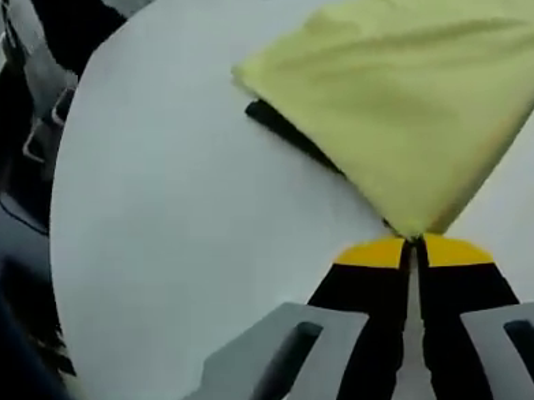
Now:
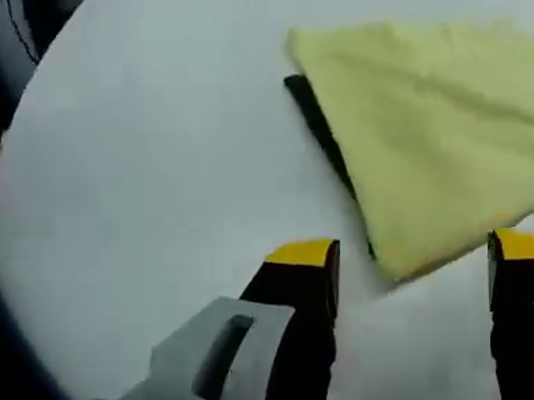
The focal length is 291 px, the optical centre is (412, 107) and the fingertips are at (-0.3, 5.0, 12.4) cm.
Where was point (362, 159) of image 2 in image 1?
[340, 140]
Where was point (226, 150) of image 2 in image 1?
[222, 200]
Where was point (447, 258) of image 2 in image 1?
[466, 196]
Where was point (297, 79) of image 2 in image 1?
[255, 105]
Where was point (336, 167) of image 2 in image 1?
[321, 161]
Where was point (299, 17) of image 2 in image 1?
[238, 51]
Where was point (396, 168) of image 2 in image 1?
[376, 132]
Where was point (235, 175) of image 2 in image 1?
[238, 217]
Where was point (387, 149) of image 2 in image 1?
[360, 119]
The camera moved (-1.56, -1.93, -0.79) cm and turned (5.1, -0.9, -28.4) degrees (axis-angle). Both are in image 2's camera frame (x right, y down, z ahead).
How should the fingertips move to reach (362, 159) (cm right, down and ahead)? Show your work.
Match in image 1: (340, 140)
Lens distortion: small
Without the rotation = (340, 140) rotated by (-5.1, 0.9, 28.4) degrees = (331, 128)
Disparity in x = 331 - 362 = -31 px
Pixels from centre = 331 - 412 = -81 px
Depth = (focal length * move right - pixels from centre * move ahead) / disparity = (291 * (-1.56) - (-81) * (-0.79)) / (-31) = (-453.96 - 63.99) / (-31) = -517.95 / (-31) = 16.7 cm
Right of the camera = (x - centre x) * depth / focal length = (362 - 412) * 16.7 / 291 = -2.9 cm
Down from the camera = (y - centre y) * depth / focal length = (159 - 107) * 16.7 / 291 = 3.0 cm
From the fingertips = (right, down, depth) - fingertips = (-2.9, 3.0, 16.7) - (-0.3, 5.0, 12.4) = (-2.6, -2.0, 4.3) cm
If I closed now, would that point be between the fingertips? no
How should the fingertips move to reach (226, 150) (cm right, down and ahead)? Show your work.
Match in image 1: (222, 200)
Lens distortion: too large to triangulate
Estimated depth ≈ 15.3 cm
Right of the camera ≈ -11.7 cm
Down from the camera ≈ 2.7 cm
From the fingertips = (right, down, depth) - fingertips = (-11.7, 2.7, 15.3) - (-0.3, 5.0, 12.4) = (-11.4, -2.3, 2.9) cm
If I closed now, would that point be between the fingertips? no
